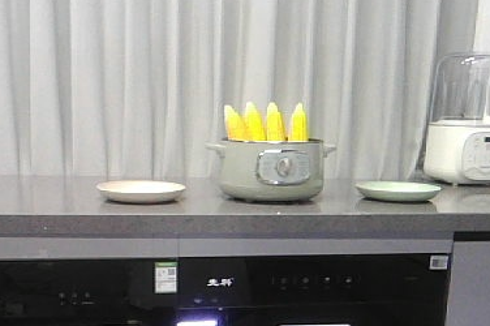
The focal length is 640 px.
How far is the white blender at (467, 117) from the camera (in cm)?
179.6
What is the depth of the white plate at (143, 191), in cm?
136.4
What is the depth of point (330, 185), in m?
1.792
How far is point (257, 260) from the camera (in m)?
1.331
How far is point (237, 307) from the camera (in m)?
1.348
